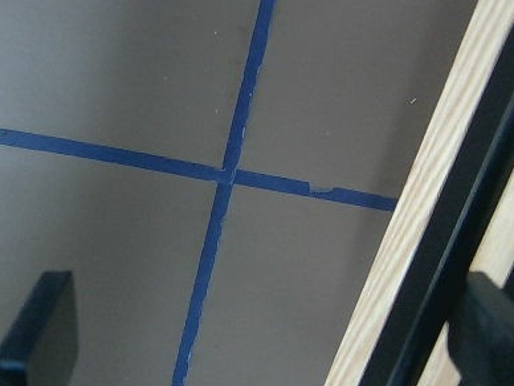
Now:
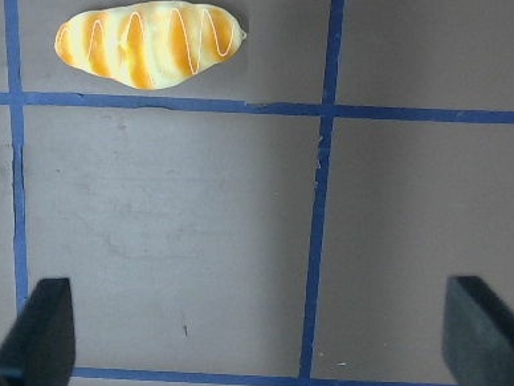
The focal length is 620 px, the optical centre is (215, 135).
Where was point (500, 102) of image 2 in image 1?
[52, 127]
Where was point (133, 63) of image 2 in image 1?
out of view
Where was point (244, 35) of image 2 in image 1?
out of view
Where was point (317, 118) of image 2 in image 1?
out of view
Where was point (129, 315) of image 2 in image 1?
out of view
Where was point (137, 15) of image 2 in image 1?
out of view
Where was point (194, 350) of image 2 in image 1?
out of view
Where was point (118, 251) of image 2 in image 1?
out of view
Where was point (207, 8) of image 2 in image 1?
out of view
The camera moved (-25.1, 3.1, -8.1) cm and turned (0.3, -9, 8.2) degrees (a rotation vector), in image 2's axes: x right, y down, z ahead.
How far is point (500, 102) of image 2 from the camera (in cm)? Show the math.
Same point in image 1: (52, 127)
Lens distortion: small
With the camera's turn undone = (52, 127) rotated by (-0.3, 9, -8.2) degrees = (153, 146)
Disparity in x = 153 - 500 = -347 px
Pixels from centre = 153 - 215 = -62 px
Depth = (focal length * move right - pixels from centre * move ahead) / disparity = (620 * (-25.1) - (-62) * (-8.1)) / (-347) = (-15562 - 502.2) / (-347) = -16064.2 / (-347) = 46.3 cm
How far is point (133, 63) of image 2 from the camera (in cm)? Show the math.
Same point in image 1: out of view, so can't triangulate
Depth by eye ~ 43.0 cm
